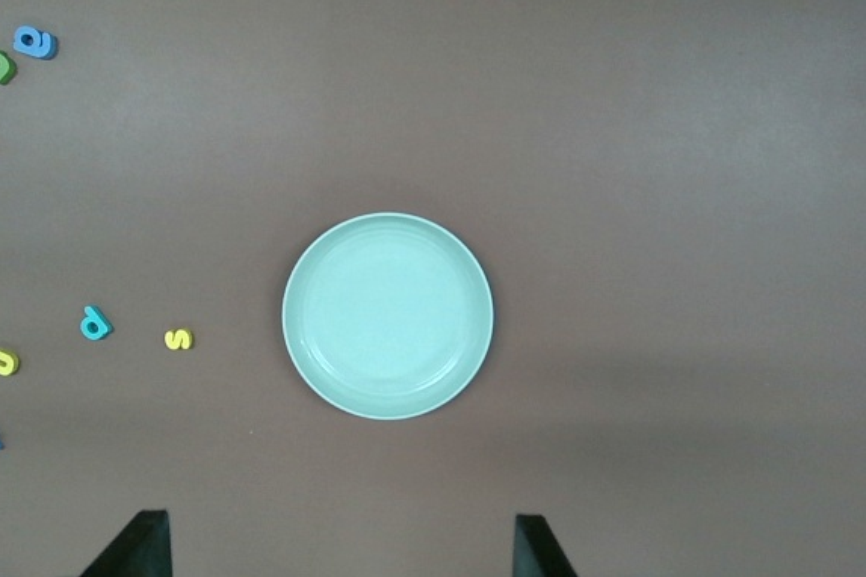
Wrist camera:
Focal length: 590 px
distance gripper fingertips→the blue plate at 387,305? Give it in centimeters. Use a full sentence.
From the fingertips, the distance to the blue plate at 387,305 comes to 41 cm.

